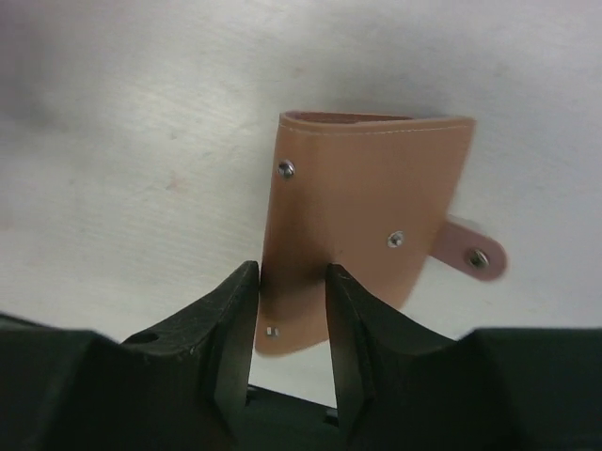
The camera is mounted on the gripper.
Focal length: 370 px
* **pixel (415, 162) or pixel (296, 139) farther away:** pixel (415, 162)
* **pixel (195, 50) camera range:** 0.149m
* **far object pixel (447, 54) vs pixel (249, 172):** pixel (249, 172)
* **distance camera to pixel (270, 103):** 0.158m
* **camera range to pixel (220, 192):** 0.179m
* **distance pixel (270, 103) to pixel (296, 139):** 0.050m
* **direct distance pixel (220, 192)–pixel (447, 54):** 0.115m
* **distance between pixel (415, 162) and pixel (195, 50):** 0.099m
